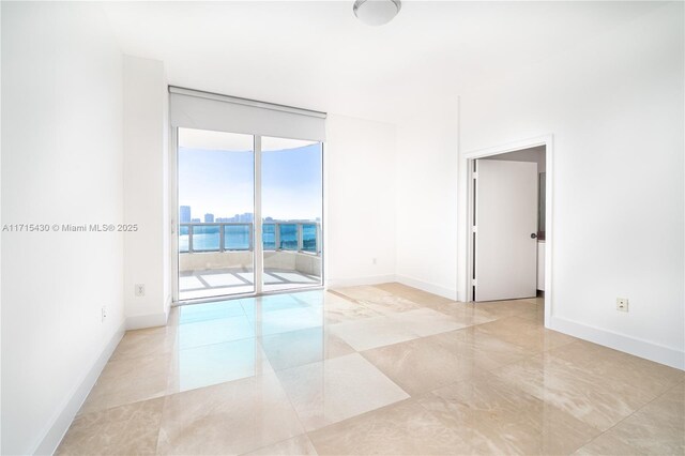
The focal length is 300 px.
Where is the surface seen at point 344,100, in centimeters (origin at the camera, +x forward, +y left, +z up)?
(434, -2, 187)

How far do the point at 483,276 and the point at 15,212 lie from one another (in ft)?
15.1

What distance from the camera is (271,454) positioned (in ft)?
4.88

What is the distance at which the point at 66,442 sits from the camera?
1.57 metres

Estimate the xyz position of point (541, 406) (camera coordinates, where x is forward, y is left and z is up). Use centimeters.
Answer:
(186, -125, -112)

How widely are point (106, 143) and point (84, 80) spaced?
1.93 ft

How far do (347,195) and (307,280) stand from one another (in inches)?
64.8

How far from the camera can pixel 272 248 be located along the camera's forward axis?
4727mm

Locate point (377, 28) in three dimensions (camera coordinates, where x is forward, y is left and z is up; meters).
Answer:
(2.68, -0.31, 1.80)

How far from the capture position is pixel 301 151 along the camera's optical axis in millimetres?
4953

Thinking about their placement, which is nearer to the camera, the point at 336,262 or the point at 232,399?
the point at 232,399

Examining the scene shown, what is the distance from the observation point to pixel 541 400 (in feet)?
6.30

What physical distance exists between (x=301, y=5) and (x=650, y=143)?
311cm

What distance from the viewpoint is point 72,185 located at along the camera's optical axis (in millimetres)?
1874

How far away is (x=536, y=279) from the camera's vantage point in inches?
180

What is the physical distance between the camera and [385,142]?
5430mm

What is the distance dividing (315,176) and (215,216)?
171 centimetres

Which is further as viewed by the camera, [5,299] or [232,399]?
[232,399]

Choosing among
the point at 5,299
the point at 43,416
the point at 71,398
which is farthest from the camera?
the point at 71,398

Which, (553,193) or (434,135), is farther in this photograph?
(434,135)

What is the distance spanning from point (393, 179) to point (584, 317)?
3.46 m

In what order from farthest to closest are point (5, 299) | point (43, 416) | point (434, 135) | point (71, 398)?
point (434, 135)
point (71, 398)
point (43, 416)
point (5, 299)

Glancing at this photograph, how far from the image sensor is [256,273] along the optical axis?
4551mm
